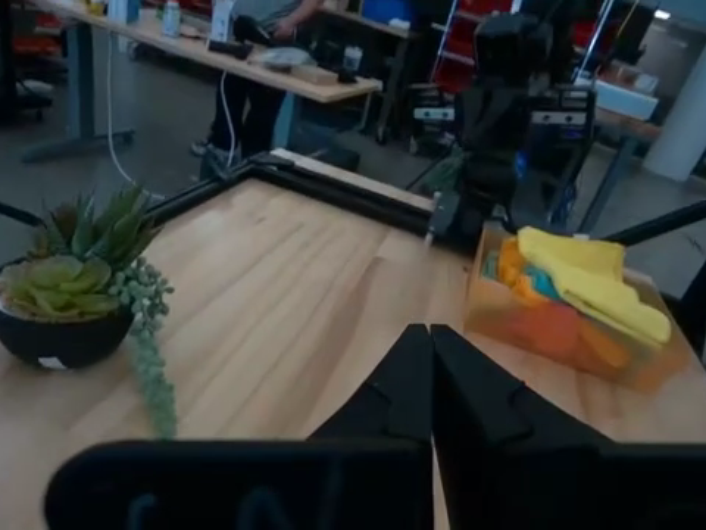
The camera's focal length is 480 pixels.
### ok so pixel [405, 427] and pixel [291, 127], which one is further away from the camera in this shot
pixel [291, 127]

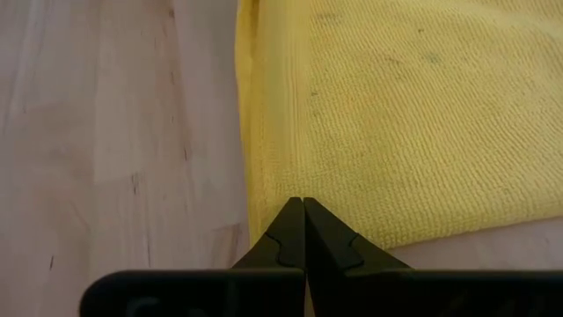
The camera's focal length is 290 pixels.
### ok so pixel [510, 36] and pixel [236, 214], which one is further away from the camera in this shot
pixel [510, 36]

